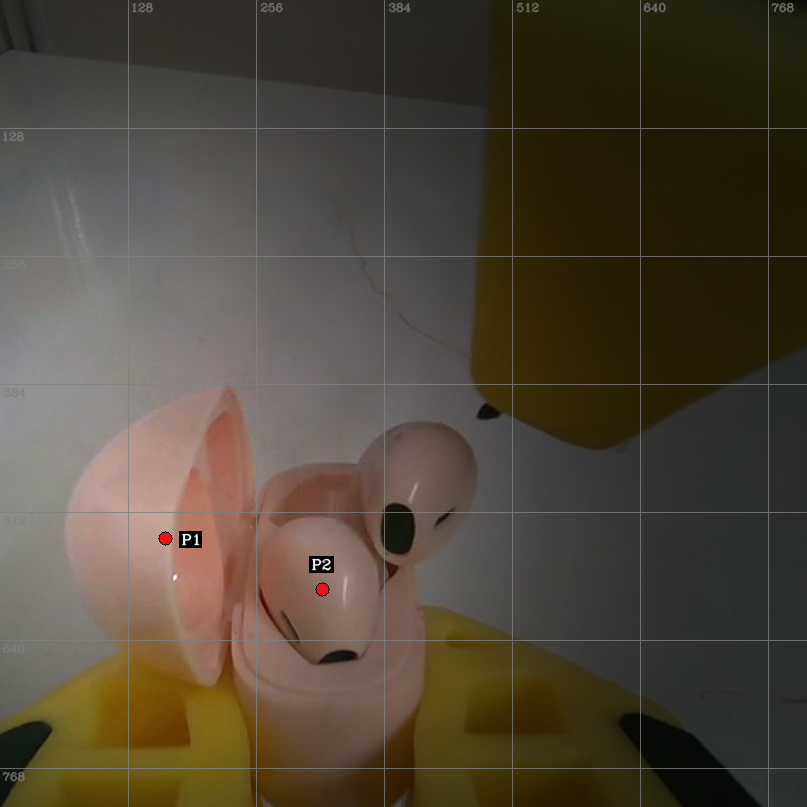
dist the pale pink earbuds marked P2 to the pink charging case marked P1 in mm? 16mm
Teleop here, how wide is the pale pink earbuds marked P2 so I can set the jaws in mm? 13mm
